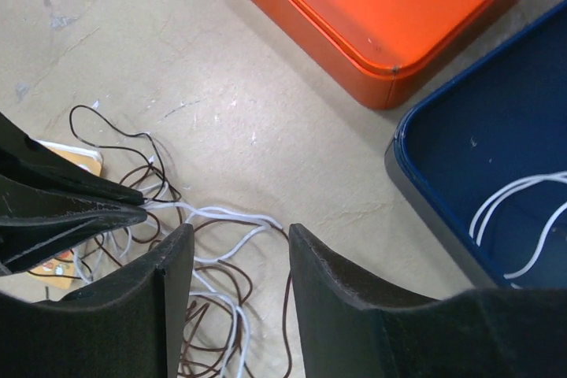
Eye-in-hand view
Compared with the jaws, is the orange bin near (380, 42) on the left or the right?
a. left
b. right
b. right
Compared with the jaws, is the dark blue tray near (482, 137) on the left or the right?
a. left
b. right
b. right
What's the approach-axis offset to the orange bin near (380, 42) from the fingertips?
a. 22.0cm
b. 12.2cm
b. 12.2cm
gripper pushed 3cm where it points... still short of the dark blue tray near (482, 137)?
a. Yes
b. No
a. Yes
